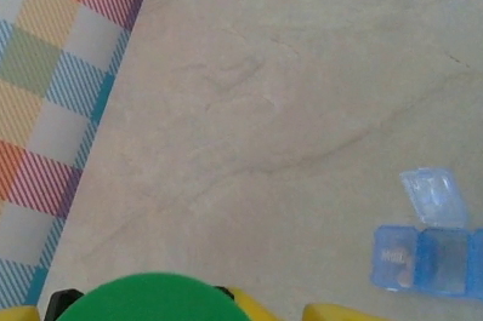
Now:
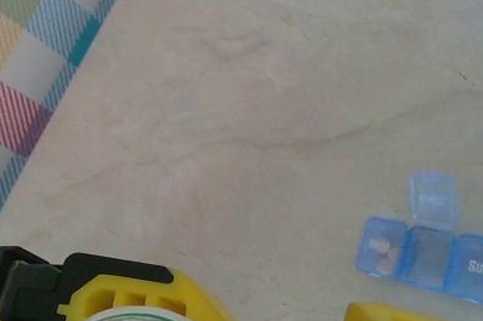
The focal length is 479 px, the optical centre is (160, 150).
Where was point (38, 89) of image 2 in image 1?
[66, 151]
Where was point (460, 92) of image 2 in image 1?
[455, 77]
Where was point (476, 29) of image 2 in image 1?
[460, 8]
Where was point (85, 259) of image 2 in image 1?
moved
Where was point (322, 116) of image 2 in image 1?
[322, 129]
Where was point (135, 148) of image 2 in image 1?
[155, 193]
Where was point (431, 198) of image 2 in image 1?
[431, 196]
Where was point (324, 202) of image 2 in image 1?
[337, 218]
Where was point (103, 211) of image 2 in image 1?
[134, 261]
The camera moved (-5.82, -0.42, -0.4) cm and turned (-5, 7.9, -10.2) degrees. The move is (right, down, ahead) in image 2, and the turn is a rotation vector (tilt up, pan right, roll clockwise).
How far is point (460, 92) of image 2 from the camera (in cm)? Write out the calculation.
In image 1: (455, 77)
Lens distortion: small
Corrected for the turn = (455, 77) rotated by (5, -7.9, 10.2) degrees = (385, 86)
Shift in x = 385 - 460 = -75 px
Pixels from centre = 385 - 160 = 225 px
Depth = (focal length * move right - pixels from centre * move ahead) / shift = (479 * (-5.82) - 225 * (-0.4)) / (-75) = (-2787.78 - (-90)) / (-75) = -2697.78 / (-75) = 36.0 cm
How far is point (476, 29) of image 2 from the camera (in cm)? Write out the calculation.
In image 1: (460, 8)
Lens distortion: small
Corrected for the turn = (460, 8) rotated by (5, -7.9, 10.2) degrees = (403, 22)
Shift in x = 403 - 476 = -73 px
Pixels from centre = 403 - 160 = 243 px
Depth = (focal length * move right - pixels from centre * move ahead) / shift = (479 * (-5.82) - 243 * (-0.4)) / (-73) = (-2787.78 - (-97.2)) / (-73) = -2690.58 / (-73) = 36.9 cm
